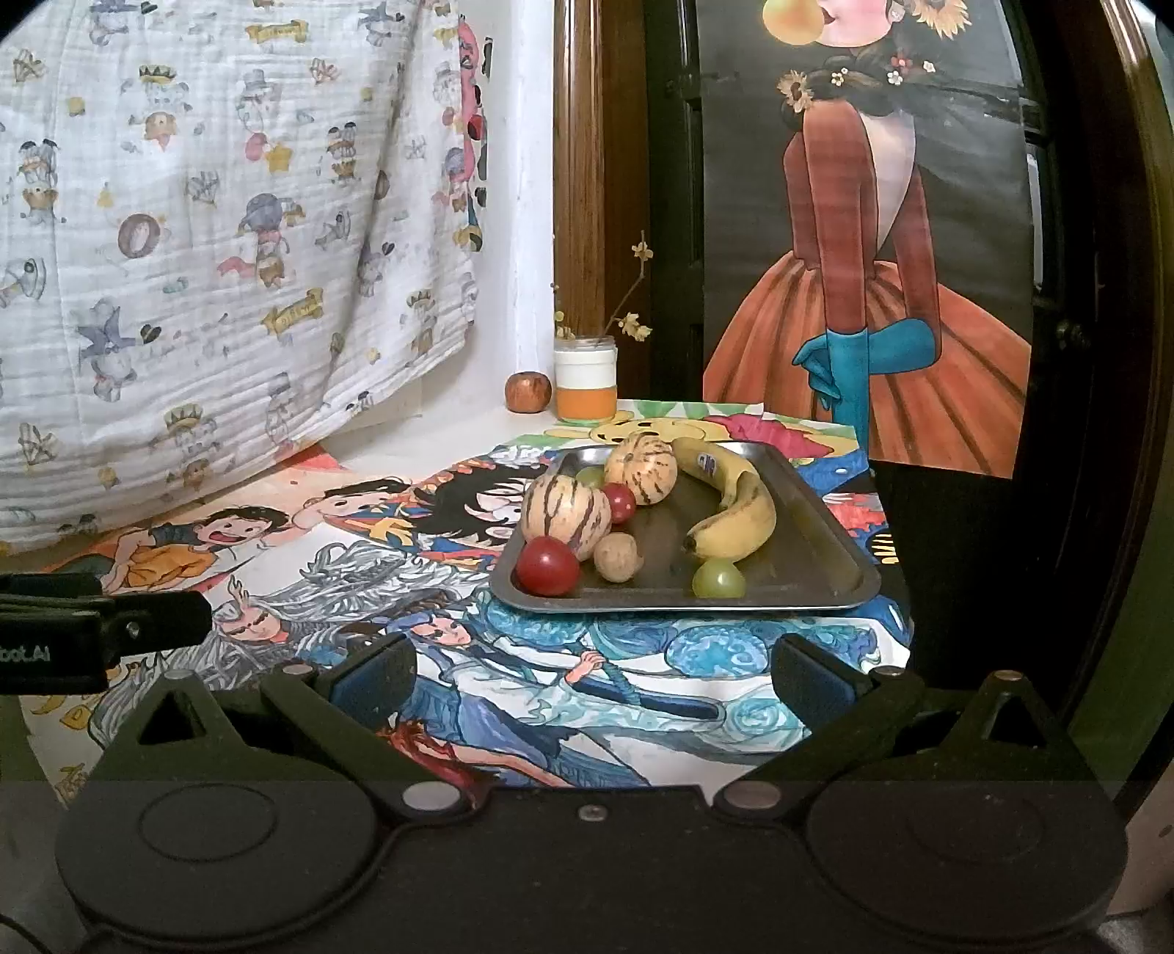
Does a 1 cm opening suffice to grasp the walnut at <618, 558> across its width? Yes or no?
No.
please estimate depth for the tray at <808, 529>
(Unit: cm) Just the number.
34.0
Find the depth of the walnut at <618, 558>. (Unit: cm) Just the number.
28.8
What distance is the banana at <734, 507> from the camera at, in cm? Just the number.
31.8
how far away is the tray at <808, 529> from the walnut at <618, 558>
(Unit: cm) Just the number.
13.8
